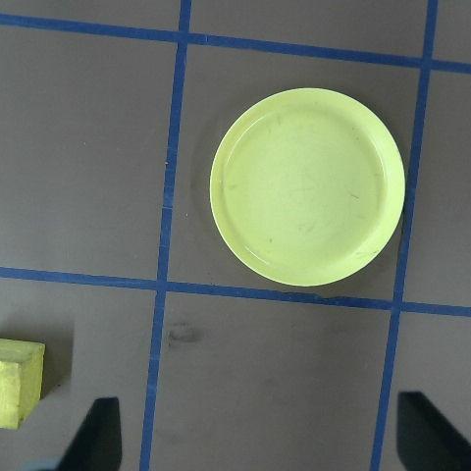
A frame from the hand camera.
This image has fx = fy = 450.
> At what distance from the camera does the yellow plate appear?
Options: 0.649 metres | 0.441 metres
0.441 metres
> Quick one: is the yellow plate under 0.26 metres wide?
Options: Yes | No
Yes
